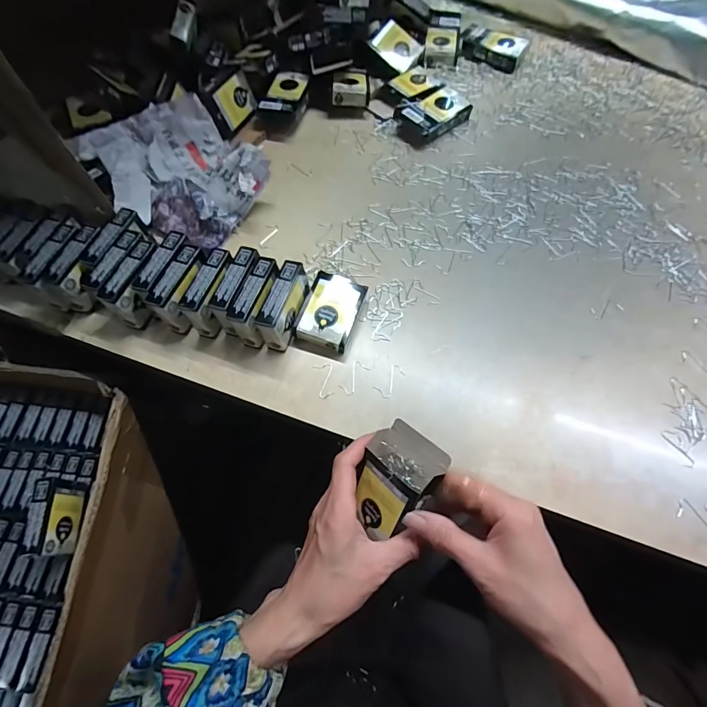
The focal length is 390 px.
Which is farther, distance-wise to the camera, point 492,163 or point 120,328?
point 492,163

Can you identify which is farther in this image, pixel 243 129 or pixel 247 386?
pixel 243 129

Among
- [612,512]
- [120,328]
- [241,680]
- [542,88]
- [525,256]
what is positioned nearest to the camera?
[241,680]

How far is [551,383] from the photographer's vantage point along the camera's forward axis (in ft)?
1.257

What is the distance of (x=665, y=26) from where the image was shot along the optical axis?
0.549 m

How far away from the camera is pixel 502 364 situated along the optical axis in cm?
39.3

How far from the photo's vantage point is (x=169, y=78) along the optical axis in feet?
1.604

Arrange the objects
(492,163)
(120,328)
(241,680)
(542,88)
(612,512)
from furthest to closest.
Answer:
(542,88) → (492,163) → (120,328) → (612,512) → (241,680)

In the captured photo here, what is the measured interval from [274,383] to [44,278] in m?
0.237

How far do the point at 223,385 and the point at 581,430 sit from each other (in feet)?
1.124

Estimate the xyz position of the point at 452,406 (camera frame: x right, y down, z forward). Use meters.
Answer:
(0.095, 0.051, 0.375)

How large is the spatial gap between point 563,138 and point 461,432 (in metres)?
0.440

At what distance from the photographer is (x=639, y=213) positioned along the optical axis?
470mm

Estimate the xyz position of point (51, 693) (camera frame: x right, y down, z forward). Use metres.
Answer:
(-0.252, 0.283, 0.326)

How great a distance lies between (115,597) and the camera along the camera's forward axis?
0.418 meters

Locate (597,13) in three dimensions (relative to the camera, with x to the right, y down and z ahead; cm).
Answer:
(36.1, -50.3, 57.9)

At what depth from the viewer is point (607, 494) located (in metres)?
0.342

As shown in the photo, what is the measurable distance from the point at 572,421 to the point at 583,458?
0.034 metres

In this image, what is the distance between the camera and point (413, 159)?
51.4 centimetres

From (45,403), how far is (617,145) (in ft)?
2.633

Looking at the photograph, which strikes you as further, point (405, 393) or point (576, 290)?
point (576, 290)

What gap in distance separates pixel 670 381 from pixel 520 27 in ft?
2.001

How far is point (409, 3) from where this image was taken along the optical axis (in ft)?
1.872
